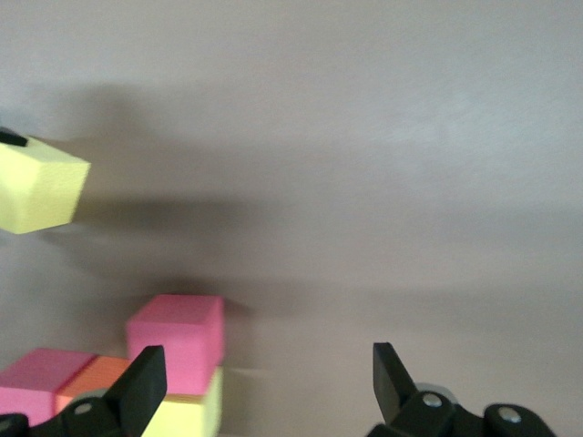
Estimate the real-world distance between point (426,112) and point (207,410). In inches, please. Tell me briefly. -> It's about 12.0 in.
So how far away from us is point (209,218) in this picture? In inches, please. Tell me briefly. -> Point (209,218) sits about 12.3 in away.
Estimate the camera's range to point (200,341). In inches, please. Tell me briefly. -> Approximately 10.6 in.
Point (426,112) is how far from the camera? In inches, please. Tell me briefly. -> Roughly 11.4 in.
Find the distance between point (207,410) and the camera. In inches, please. Tell me briefly. -> It's 11.4 in away.
